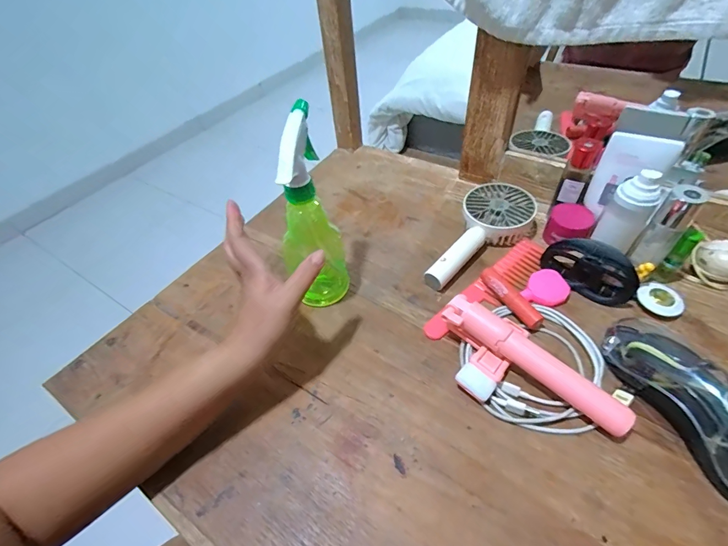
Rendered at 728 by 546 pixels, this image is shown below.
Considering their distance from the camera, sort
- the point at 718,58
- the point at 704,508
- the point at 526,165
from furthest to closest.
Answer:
the point at 718,58, the point at 526,165, the point at 704,508

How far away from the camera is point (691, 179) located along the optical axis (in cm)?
44.4

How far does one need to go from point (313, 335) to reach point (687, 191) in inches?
16.33

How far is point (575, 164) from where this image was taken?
0.457m

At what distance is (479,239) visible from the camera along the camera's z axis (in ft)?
1.526

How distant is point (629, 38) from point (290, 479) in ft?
1.762

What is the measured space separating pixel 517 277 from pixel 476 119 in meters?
0.237

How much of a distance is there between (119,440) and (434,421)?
269 millimetres

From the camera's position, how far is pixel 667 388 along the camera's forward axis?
1.076 feet

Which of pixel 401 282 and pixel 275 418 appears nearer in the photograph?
pixel 275 418

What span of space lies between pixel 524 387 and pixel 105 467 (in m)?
0.371

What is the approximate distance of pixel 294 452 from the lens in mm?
336

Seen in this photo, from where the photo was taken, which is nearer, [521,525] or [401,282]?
[521,525]

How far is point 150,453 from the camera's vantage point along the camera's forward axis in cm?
30.3

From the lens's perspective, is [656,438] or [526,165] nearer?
[656,438]

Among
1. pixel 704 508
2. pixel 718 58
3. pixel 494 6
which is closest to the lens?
pixel 704 508

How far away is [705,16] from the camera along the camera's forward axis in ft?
1.058

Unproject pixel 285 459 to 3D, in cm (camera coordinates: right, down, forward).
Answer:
(-7.2, 17.2, 33.2)

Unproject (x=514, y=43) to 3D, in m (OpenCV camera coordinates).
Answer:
(0.182, -0.277, 0.435)

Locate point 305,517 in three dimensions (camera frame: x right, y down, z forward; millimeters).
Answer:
(-49, 205, 301)

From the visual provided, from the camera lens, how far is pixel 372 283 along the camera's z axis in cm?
46.7

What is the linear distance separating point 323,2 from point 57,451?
619 mm

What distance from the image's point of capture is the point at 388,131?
1491 mm
